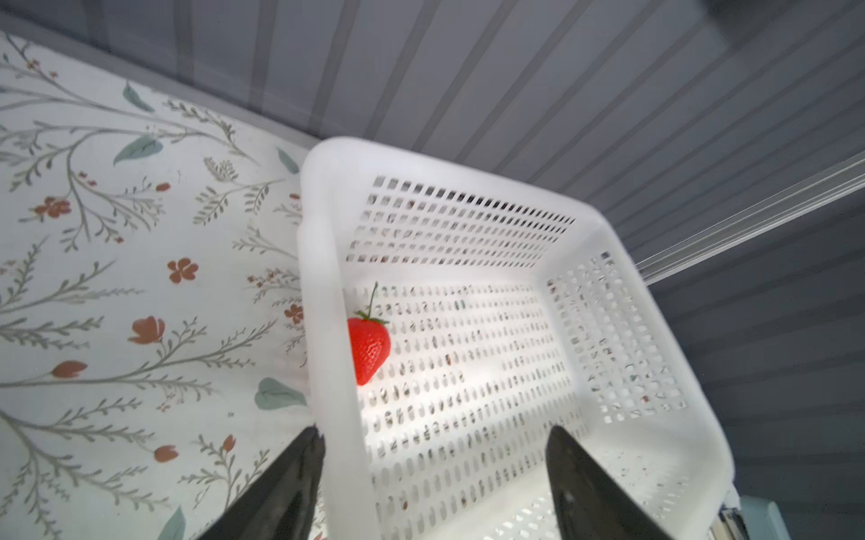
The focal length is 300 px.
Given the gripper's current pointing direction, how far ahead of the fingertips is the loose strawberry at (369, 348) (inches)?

That'd be 3.7 in.

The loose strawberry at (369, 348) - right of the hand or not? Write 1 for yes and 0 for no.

0

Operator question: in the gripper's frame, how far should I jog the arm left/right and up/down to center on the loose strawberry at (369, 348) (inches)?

Move 1.6 in to the left and 1.8 in down.

